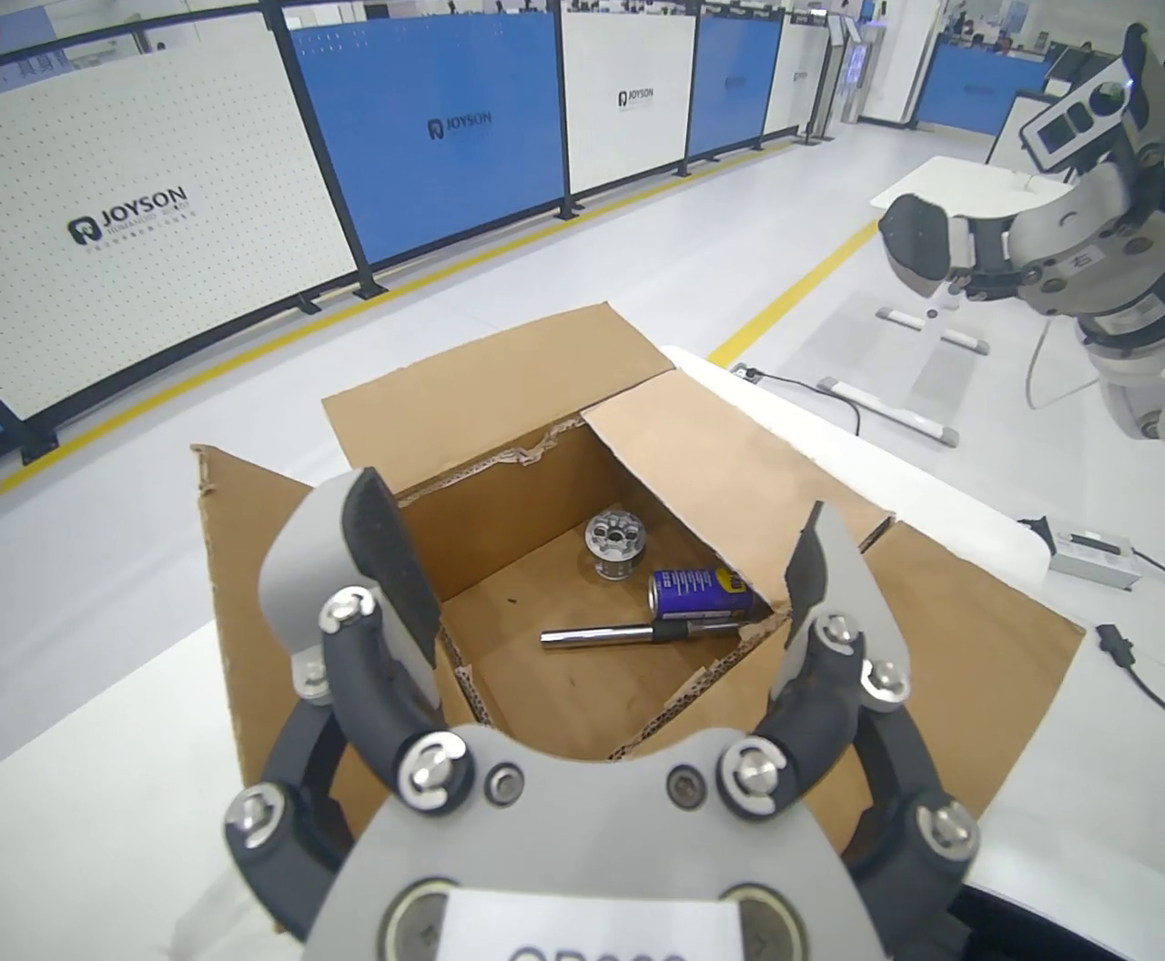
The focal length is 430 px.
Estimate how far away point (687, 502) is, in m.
0.323
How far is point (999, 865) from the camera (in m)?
0.295
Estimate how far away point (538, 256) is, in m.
2.513
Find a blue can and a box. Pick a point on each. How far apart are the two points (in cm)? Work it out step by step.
Blue can: pixel (710, 591), depth ≈ 39.1 cm
Box: pixel (499, 441), depth ≈ 35.9 cm
Difference across the image ≈ 22.6 cm
Depth difference = 39.1 − 35.9 = 3.2 cm
Straight-line distance = √(difference across the image² + depth difference²) = √(22.6² + 3.2²) = 22.8 cm
